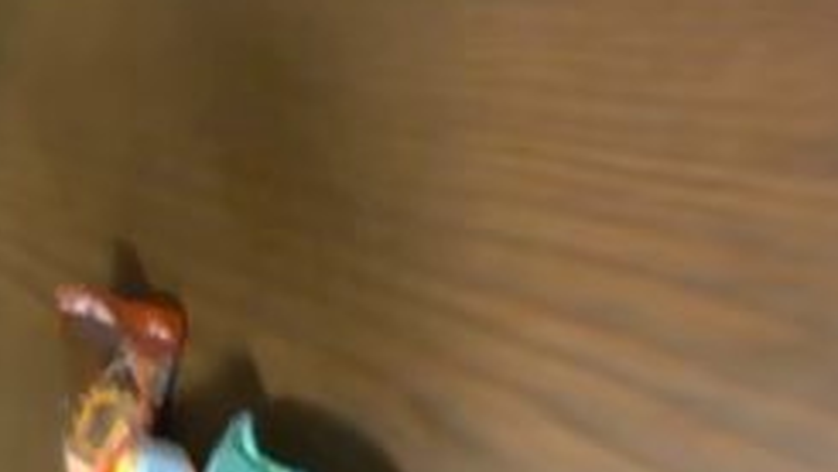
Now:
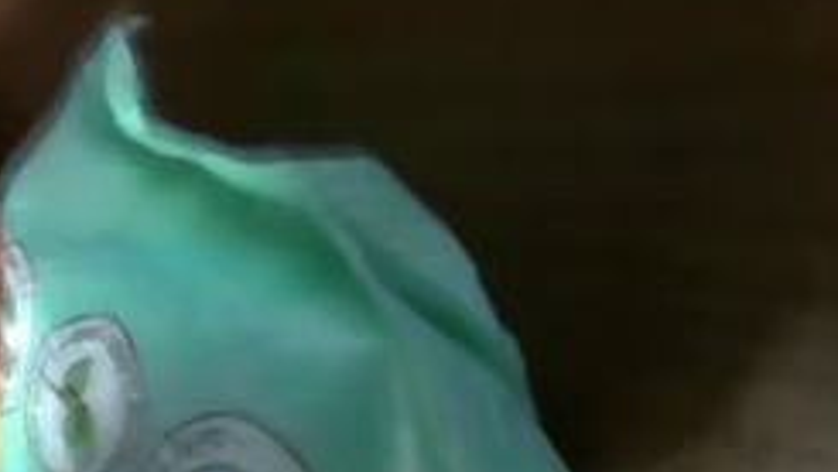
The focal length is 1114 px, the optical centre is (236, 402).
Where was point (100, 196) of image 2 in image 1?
[238, 467]
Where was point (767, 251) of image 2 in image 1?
out of view
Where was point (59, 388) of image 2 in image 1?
out of view
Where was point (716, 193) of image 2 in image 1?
out of view
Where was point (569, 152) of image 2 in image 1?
out of view
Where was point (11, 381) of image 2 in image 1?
out of view
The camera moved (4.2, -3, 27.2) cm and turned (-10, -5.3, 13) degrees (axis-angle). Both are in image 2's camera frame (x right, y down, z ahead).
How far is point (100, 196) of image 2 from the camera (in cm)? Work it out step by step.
Same point in image 1: (238, 467)
Lens distortion: small
With the camera's turn undone = (238, 467) rotated by (10, 5.3, -13) degrees = (334, 259)
Shift in x = 334 - 100 = 234 px
Pixels from centre = 334 - 236 = 98 px
Depth = (focal length * move right - pixels from centre * move ahead) / shift = (1114 * 4.2 - 98 * 27.2) / 234 = (4678.8 - 2665.6) / 234 = 2013.2 / 234 = 8.6 cm
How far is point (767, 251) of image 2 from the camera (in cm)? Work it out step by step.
Same point in image 1: out of view, so can't triangulate
Depth by eye ~ 7.7 cm
